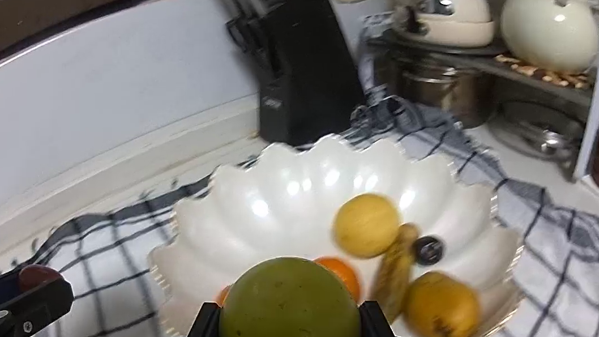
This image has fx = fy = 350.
- In the picture, is the white scalloped bowl @ (273, 208) further left or further right than the browned small banana?
- left
- In the picture, does the path from the round green fruit @ (289, 328) to the white scalloped bowl @ (273, 208) go down or up?
- up
- Which side is the yellow round fruit @ (367, 220) on compared to the white scalloped bowl @ (273, 208) in the image, right or left?
- right
